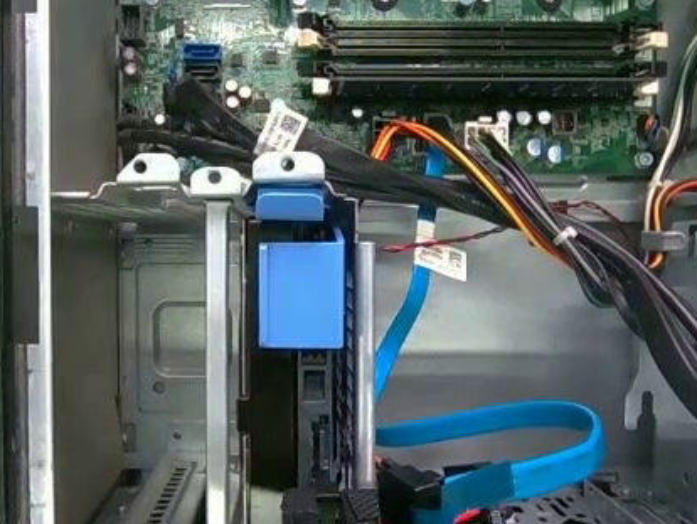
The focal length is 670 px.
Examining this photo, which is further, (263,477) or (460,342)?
(460,342)

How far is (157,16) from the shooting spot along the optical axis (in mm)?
296

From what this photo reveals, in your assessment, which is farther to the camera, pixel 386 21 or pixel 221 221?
pixel 386 21

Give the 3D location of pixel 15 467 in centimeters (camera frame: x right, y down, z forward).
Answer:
(-7.6, 4.7, 14.7)

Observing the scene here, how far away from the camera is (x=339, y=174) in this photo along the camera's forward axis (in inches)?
9.51

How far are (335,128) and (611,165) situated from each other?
12.8cm

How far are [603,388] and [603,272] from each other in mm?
104

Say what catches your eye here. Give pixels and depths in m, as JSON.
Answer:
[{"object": "disk", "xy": [300, 339], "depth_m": 0.164}, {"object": "drive cage", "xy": [159, 358], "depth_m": 0.311}]

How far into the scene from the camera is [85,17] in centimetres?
23.8

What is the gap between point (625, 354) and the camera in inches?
13.23

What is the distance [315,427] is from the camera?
17.0 cm

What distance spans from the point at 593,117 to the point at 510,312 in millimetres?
98

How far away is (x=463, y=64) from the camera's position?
299 mm

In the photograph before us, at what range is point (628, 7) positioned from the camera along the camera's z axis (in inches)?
12.45

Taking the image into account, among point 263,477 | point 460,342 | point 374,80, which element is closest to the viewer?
point 263,477

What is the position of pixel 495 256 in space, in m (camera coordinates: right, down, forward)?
(0.071, -0.002, 0.331)

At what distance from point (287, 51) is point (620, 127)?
6.15 inches

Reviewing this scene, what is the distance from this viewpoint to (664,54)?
0.325 meters
